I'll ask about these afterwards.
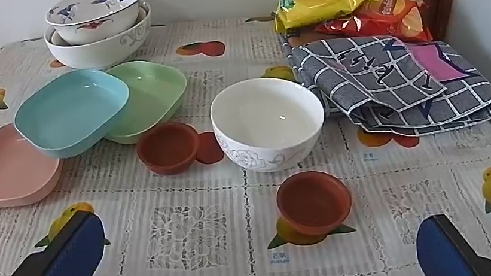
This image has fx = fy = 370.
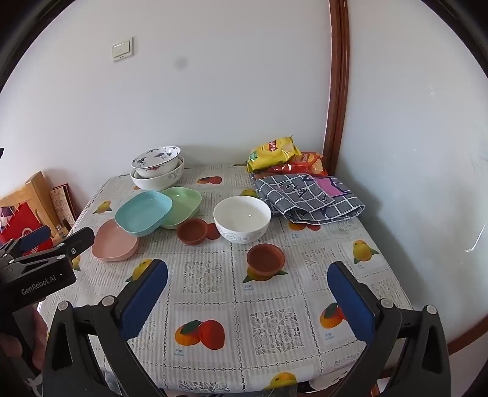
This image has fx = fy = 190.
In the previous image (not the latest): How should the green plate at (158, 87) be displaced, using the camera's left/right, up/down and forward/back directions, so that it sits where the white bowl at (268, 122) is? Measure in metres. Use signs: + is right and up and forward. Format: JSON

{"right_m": 0.158, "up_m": -0.047, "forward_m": -0.087}

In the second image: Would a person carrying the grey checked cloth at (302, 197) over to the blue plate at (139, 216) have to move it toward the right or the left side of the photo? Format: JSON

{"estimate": "left"}

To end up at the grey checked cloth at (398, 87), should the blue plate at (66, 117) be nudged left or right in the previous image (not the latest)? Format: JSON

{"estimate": "right"}

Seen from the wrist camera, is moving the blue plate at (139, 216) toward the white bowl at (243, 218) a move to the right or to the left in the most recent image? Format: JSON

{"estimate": "right"}

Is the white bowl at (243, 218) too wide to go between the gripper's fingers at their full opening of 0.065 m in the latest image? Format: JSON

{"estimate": true}

